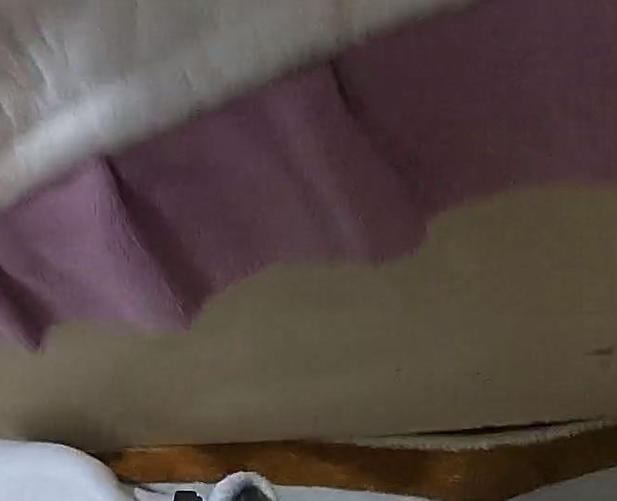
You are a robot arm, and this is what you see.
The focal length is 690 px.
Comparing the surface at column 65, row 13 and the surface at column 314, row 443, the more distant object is the surface at column 314, row 443.
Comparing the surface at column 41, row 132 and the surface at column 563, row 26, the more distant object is the surface at column 41, row 132.
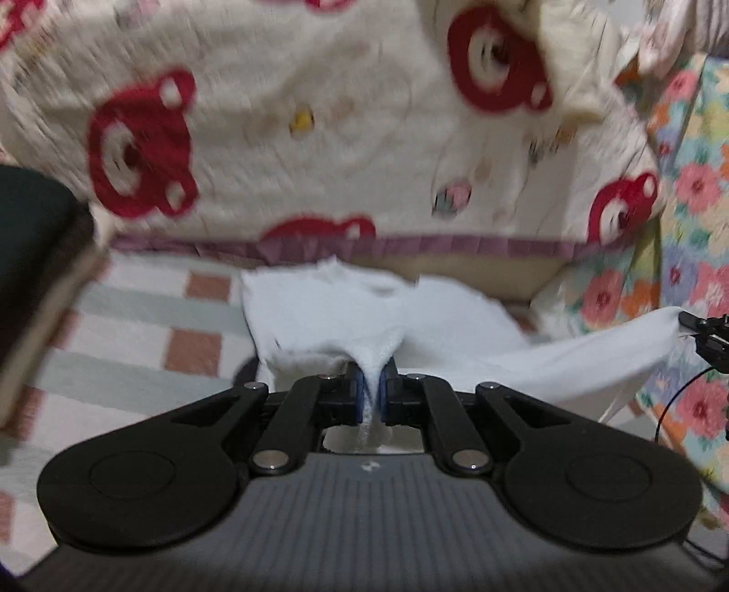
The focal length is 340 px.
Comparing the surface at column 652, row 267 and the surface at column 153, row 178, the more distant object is the surface at column 652, row 267.
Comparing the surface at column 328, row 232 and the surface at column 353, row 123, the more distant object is the surface at column 328, row 232.
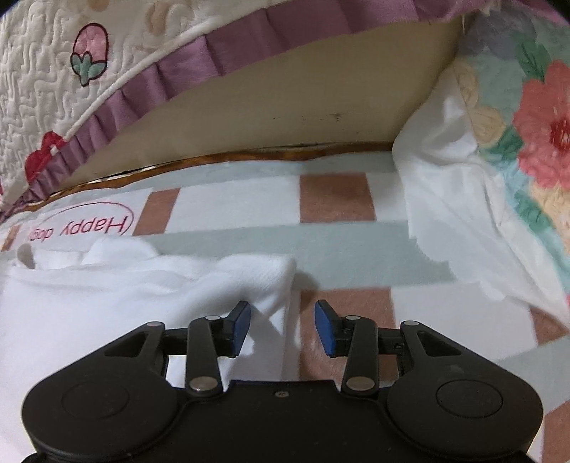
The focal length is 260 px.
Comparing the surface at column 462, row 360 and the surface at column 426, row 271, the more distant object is the surface at column 426, row 271.
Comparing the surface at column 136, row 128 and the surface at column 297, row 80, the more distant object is the surface at column 136, row 128.
